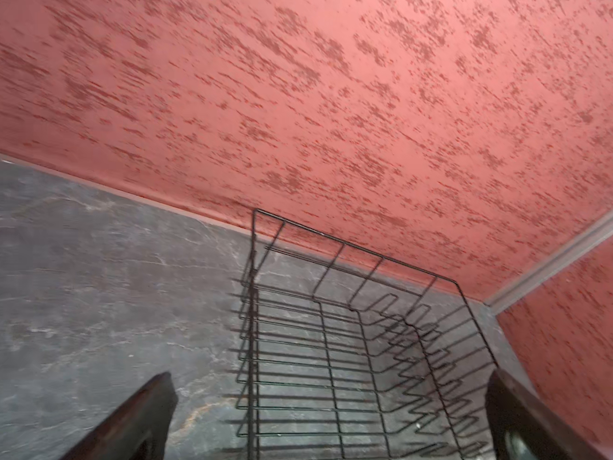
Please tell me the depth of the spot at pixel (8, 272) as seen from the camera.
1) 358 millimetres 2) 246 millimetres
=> 1) 358 millimetres
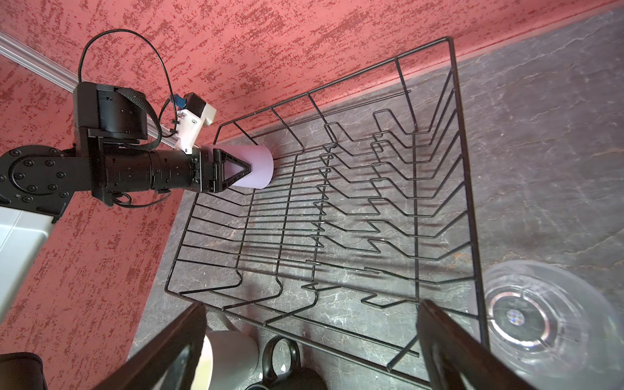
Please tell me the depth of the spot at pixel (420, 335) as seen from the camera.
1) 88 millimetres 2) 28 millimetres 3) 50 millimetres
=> 1) 88 millimetres
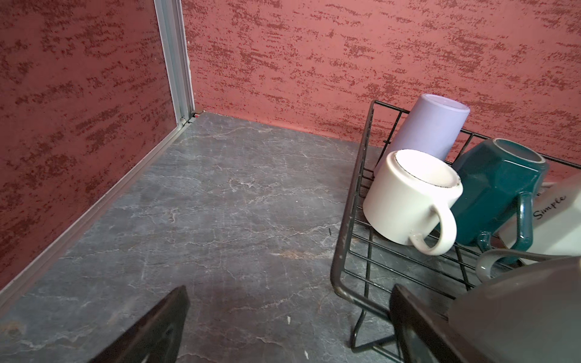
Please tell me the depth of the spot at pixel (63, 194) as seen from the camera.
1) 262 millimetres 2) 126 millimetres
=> 1) 262 millimetres
